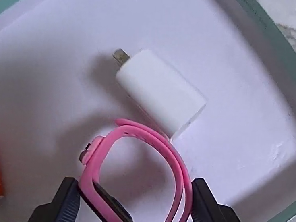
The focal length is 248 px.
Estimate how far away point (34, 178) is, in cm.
16.3
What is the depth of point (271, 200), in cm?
13.6
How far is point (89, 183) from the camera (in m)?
0.11
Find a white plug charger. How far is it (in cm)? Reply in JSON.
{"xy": [161, 88], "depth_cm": 11.7}
